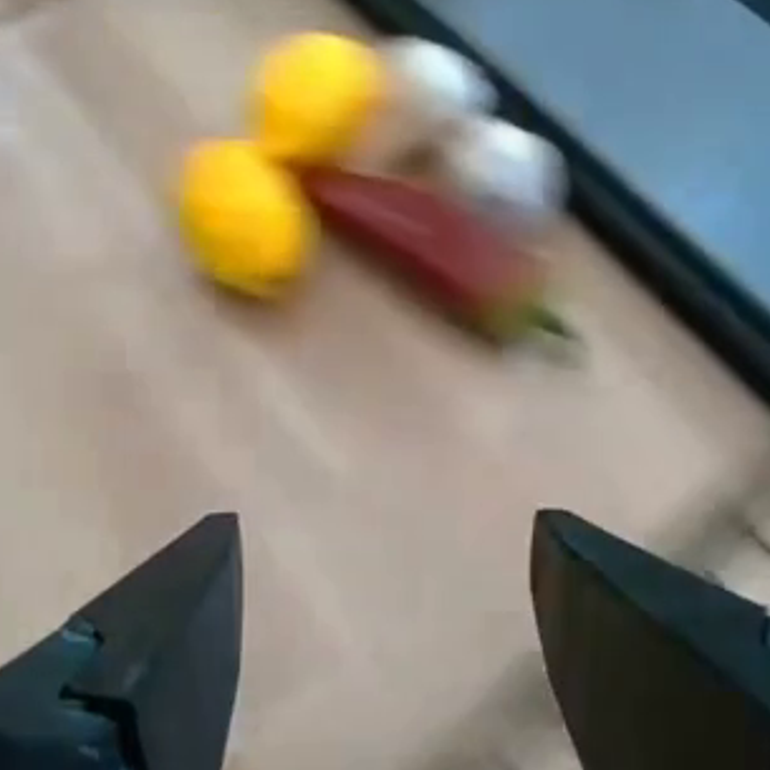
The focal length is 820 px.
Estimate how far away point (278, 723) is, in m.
0.28
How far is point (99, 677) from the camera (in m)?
0.06
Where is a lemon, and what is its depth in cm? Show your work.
Location: (246, 213)
Endpoints: (185, 161), (297, 273)
Span in the image = sqrt((297 - 185)^2 + (273 - 161)^2) = 158 px
True span: about 6.6 cm
Distance = focal length * true span / span in the image = 820 * 6.6 / 158 = 34.3 cm
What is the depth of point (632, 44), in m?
1.52
